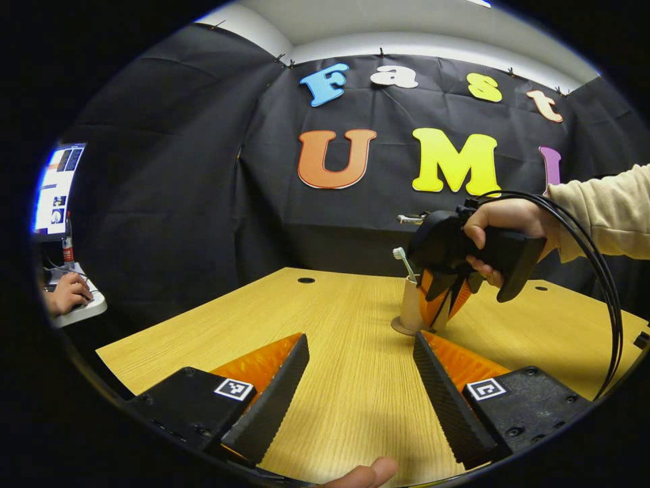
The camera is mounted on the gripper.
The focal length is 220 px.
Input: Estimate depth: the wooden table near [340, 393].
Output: 0.177 meters.
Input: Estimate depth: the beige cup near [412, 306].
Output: 0.313 meters.
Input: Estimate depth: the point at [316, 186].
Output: 0.728 meters.
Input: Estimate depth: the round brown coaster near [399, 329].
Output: 0.324 meters.
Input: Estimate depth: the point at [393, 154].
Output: 0.677 meters.
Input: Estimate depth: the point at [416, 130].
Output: 0.647 meters.
